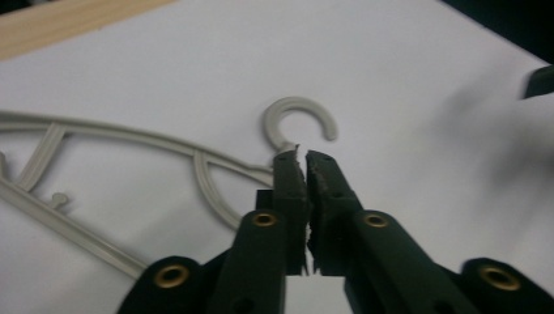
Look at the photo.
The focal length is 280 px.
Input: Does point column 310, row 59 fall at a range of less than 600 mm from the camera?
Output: yep
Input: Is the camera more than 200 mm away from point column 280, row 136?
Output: yep
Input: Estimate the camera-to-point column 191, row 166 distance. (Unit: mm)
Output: 222 mm
